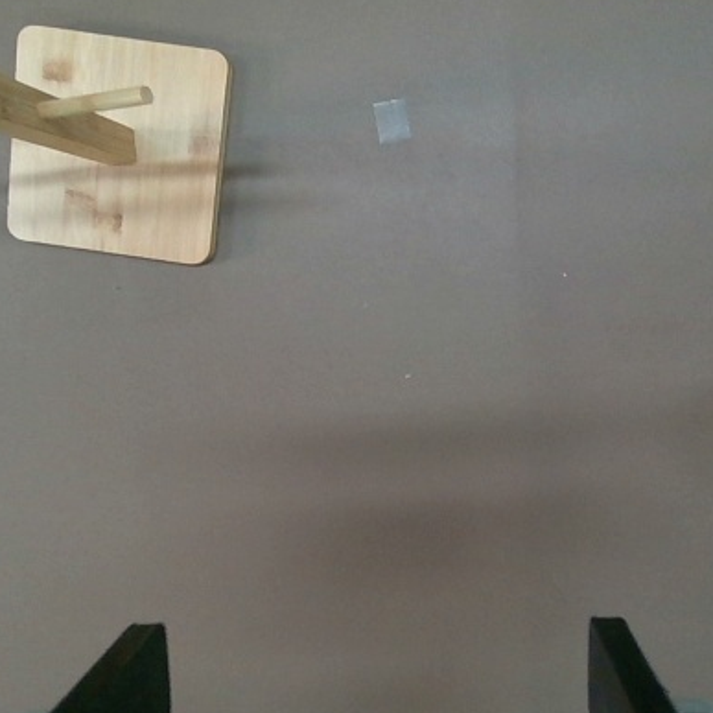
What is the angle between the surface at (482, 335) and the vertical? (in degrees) around 90°
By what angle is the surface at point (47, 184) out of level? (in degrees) around 1°
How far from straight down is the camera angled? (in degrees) around 10°
